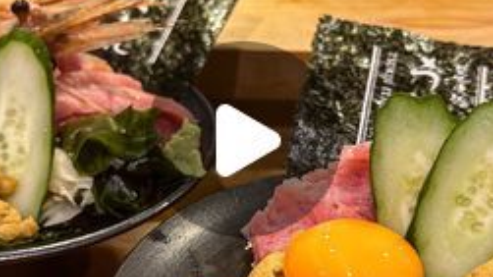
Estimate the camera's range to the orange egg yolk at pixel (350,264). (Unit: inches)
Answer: 14.0 inches or so.
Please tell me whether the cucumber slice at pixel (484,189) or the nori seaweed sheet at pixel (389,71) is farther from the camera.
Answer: The nori seaweed sheet is deeper.
